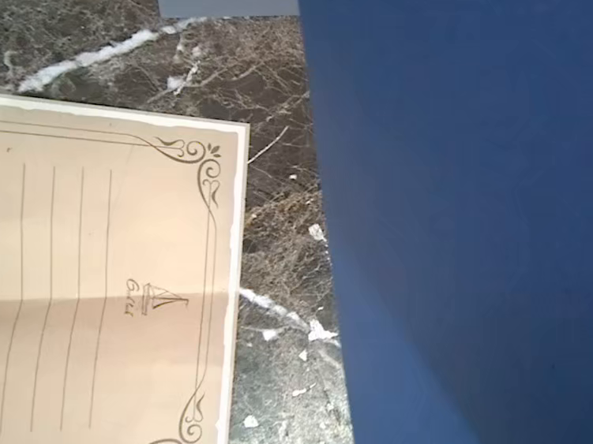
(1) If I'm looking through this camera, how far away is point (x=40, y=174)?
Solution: 31.3 cm
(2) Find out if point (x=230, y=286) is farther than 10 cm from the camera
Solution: yes
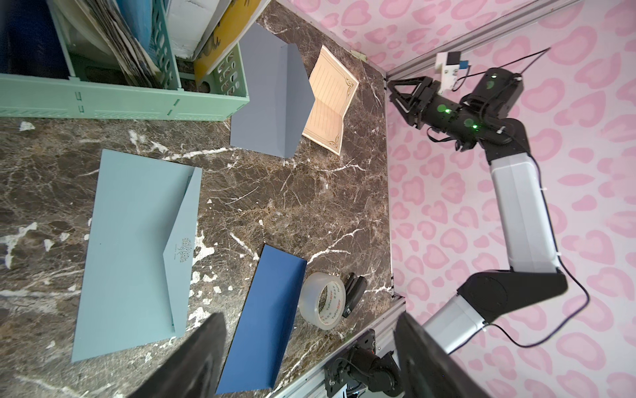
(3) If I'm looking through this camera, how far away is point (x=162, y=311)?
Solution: 29.4 cm
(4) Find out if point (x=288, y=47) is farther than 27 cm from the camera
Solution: yes
